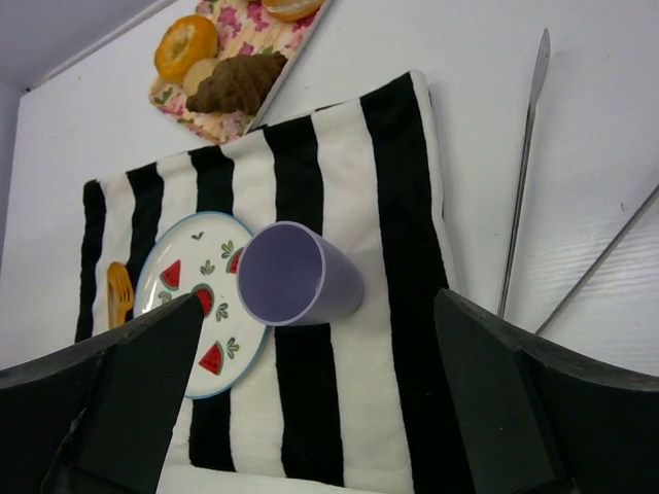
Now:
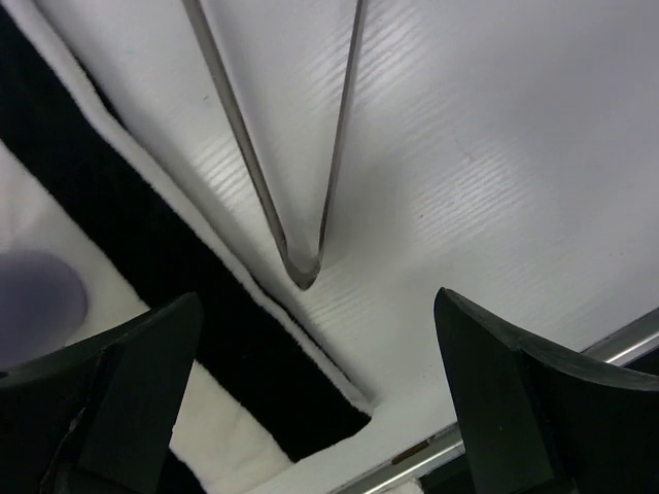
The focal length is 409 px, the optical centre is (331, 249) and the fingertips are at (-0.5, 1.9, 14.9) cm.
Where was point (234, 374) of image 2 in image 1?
[412, 402]
